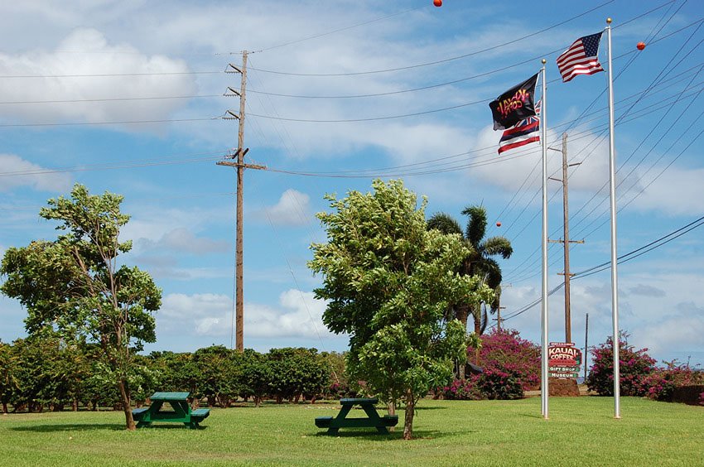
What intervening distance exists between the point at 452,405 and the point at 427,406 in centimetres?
128

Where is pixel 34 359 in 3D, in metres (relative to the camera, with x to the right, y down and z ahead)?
(-11.71, 4.66, 30.48)

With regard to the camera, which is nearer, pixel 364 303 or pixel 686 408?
pixel 364 303

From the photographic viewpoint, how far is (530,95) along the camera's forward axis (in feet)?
87.5

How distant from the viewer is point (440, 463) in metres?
14.0

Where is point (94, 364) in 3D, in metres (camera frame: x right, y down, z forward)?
(-6.37, 3.25, 20.48)

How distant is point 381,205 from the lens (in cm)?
1909

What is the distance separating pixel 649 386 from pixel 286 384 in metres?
17.6

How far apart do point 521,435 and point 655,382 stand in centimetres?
2253

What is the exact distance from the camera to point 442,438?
18500 millimetres

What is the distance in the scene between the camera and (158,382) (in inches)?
865

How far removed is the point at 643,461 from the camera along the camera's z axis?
13906mm

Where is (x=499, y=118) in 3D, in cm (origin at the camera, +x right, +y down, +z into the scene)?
(480, -374, 2697)

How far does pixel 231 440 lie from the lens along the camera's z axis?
59.8 ft

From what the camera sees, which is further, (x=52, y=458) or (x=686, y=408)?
(x=686, y=408)

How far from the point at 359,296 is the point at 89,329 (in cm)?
683

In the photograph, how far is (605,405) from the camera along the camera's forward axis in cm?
3316

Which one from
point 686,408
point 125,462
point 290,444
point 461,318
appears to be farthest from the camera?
point 461,318

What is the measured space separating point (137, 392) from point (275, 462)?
825 cm

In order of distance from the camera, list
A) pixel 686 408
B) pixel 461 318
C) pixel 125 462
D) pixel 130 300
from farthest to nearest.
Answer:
pixel 461 318, pixel 686 408, pixel 130 300, pixel 125 462

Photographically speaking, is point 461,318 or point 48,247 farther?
point 461,318

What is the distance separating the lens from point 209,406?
34219 millimetres

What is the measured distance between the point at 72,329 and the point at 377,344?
304 inches
